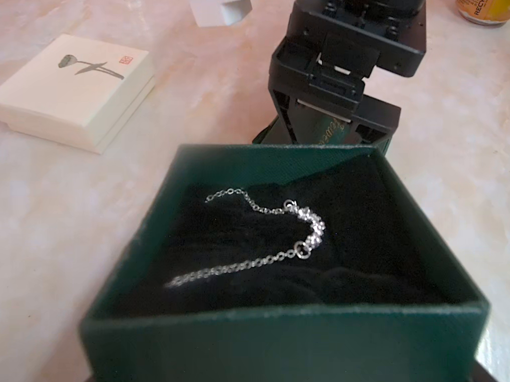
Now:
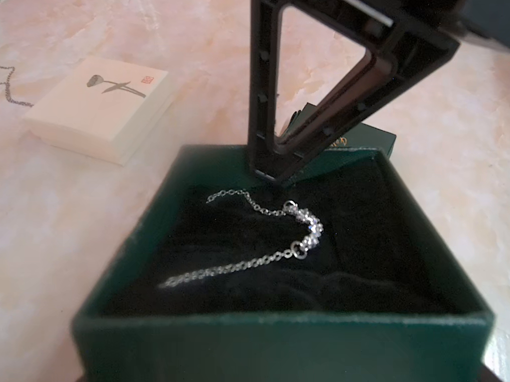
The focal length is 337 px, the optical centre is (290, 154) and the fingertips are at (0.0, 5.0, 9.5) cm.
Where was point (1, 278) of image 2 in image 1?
out of view
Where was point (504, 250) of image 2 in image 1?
out of view
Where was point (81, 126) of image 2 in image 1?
[52, 110]
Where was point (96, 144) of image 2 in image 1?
[69, 131]
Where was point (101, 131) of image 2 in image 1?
[75, 116]
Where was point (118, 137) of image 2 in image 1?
[94, 122]
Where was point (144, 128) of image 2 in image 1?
[123, 112]
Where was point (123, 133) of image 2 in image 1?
[99, 117]
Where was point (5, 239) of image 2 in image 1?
out of view
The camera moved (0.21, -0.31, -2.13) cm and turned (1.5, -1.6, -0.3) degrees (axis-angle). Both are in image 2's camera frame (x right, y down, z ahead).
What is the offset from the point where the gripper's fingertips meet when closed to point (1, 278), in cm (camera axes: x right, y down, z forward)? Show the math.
In image 1: out of view, so can't triangulate
Estimated depth ≈ 23.2 cm
Right of the camera ≈ -19.9 cm
Down from the camera ≈ 8.1 cm
Offset = (right, down, depth) - fingertips = (-19.9, 8.1, 23.2) - (0.0, 5.0, 9.5) = (-19.9, 3.1, 13.7) cm
Between the fingers? no
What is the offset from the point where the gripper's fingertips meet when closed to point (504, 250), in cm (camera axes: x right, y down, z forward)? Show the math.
In image 1: out of view, so can't triangulate
Estimated depth ≈ 24.2 cm
Right of the camera ≈ 15.4 cm
Down from the camera ≈ 6.5 cm
Offset = (right, down, depth) - fingertips = (15.4, 6.5, 24.2) - (0.0, 5.0, 9.5) = (15.4, 1.5, 14.7) cm
Between the fingers? no
